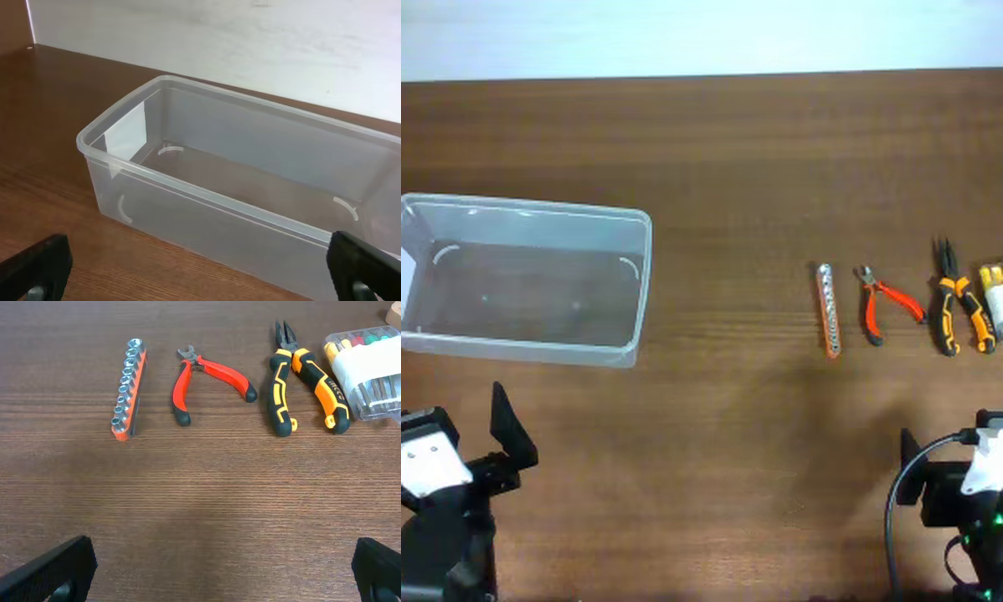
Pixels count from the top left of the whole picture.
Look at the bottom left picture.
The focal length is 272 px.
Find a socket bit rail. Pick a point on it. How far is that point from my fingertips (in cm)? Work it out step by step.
Where the fingertips would meet: at (220, 550), depth ≈ 9.5 cm
Socket bit rail: at (130, 389), depth ≈ 26.3 cm
Forward = object depth − fingertip depth = 26.3 − 9.5 = 16.8 cm
Right of the fingertips ≈ -8.8 cm
Down from the fingertips ≈ -9.4 cm
Total distance = √(forward² + right² + down²) = √(16.8² + (-8.8)² + (-9.4)²) = 21.2 cm
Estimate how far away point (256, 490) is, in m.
0.21
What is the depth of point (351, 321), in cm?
32.5
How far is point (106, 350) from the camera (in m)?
0.32
